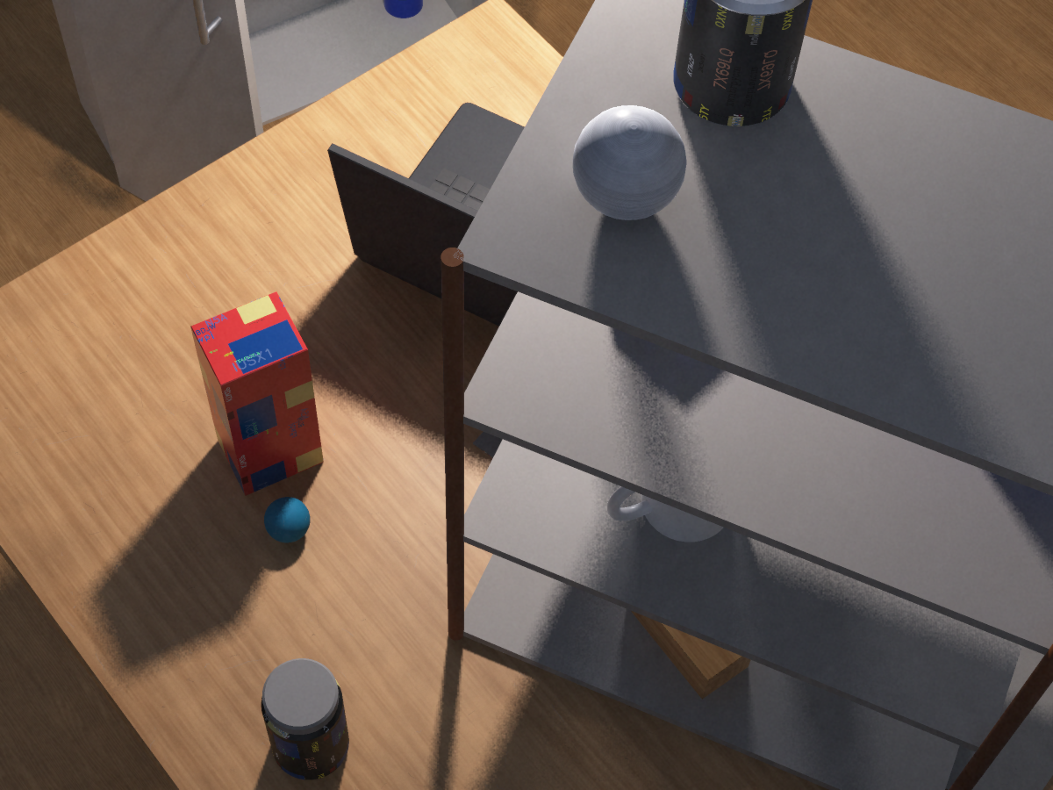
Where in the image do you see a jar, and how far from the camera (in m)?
(305, 719), 1.419 m

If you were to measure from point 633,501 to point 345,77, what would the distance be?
1501 millimetres

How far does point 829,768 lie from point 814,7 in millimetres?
1650

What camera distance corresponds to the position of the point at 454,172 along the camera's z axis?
1.812 m

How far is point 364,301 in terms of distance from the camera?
1751 millimetres

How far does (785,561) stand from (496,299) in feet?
1.355

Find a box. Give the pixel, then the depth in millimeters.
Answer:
[260, 391], 1514 millimeters

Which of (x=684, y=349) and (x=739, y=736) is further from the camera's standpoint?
(x=739, y=736)

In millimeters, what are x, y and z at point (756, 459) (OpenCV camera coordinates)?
(154, 43, 1242)

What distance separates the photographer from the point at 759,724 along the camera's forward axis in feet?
5.052

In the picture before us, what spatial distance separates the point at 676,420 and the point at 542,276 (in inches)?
8.26

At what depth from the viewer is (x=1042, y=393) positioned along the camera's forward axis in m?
1.058

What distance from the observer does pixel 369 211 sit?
1.656m

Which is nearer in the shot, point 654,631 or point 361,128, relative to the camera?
point 654,631

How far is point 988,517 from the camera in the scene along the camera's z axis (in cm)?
122.6

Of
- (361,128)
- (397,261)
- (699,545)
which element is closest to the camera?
(699,545)

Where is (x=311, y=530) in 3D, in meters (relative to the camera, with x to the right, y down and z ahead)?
(-0.188, 0.119, 1.630)

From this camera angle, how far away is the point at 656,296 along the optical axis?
1083mm

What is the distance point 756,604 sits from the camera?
1392mm
